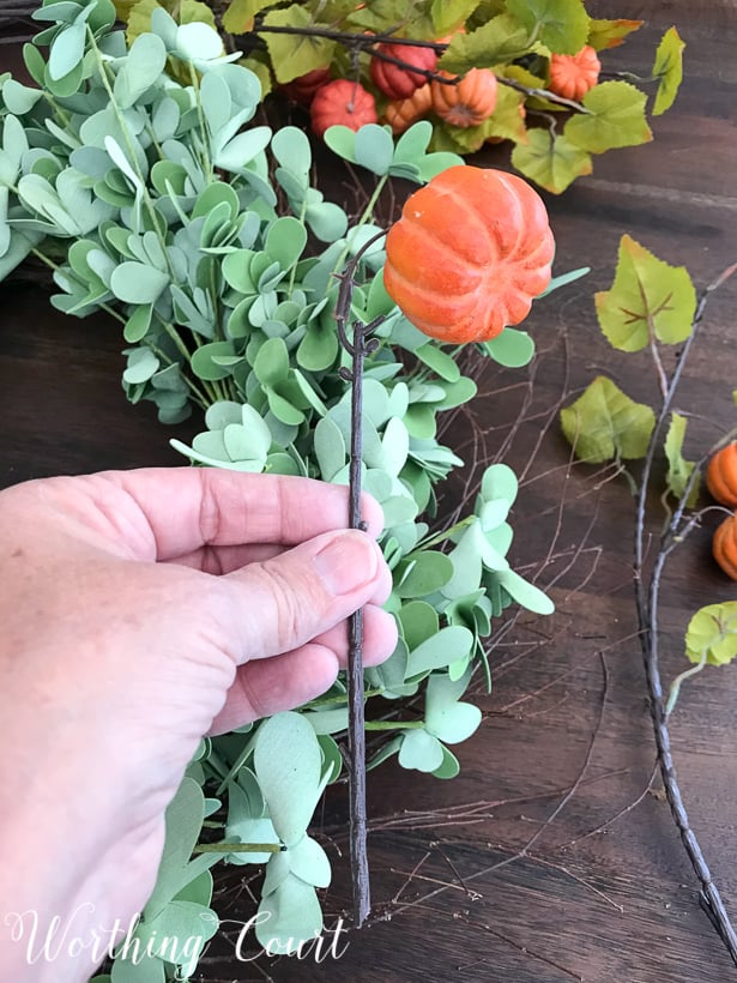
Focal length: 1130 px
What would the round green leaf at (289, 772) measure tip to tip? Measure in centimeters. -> roughly 3.6 cm
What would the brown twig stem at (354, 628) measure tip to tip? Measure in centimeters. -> roughly 17.7 cm
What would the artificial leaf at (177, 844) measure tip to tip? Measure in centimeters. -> roughly 3.9 cm
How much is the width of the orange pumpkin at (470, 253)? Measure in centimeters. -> roughly 4.8 cm
